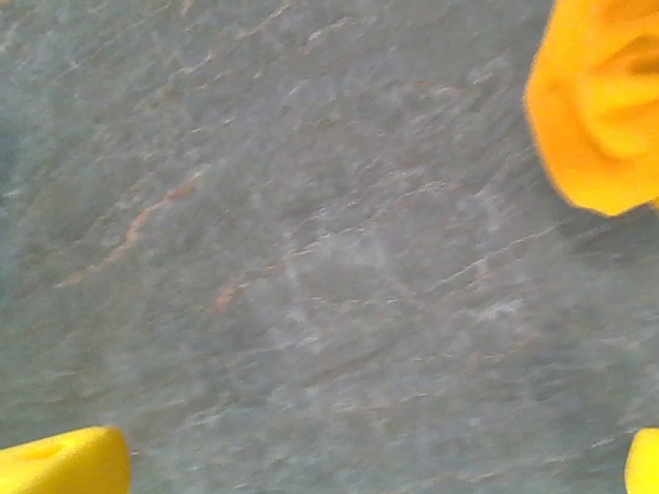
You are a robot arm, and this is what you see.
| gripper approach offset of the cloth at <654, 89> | 12.1 cm |
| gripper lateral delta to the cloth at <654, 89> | Right: 10.1 cm |
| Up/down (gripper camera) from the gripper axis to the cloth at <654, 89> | Up |
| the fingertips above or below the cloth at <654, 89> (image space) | Below |
